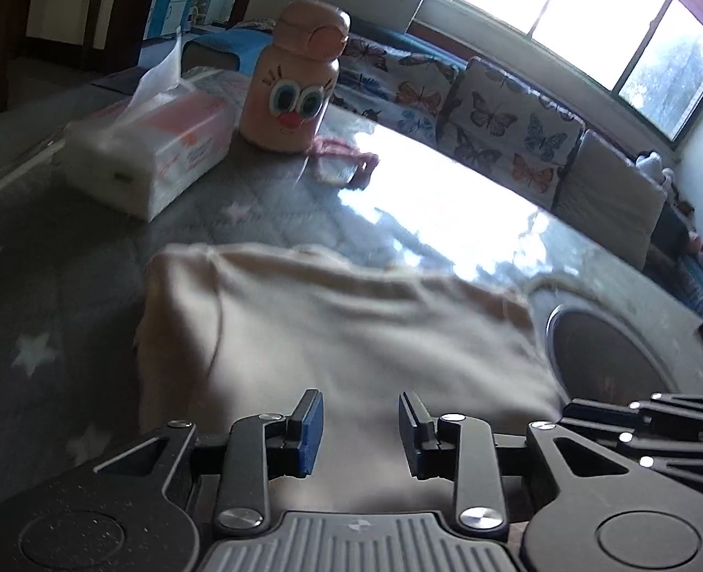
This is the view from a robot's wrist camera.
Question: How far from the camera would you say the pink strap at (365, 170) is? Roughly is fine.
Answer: I'd say 425 mm.

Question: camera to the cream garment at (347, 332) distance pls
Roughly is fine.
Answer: I'd estimate 222 mm.

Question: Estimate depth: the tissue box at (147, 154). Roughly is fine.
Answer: Close to 226 mm.

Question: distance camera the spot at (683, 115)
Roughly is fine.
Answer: It's roughly 2072 mm from the lens.

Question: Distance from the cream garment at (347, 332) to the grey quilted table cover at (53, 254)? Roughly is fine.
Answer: My estimate is 187 mm.

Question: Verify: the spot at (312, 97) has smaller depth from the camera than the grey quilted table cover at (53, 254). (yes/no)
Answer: No.

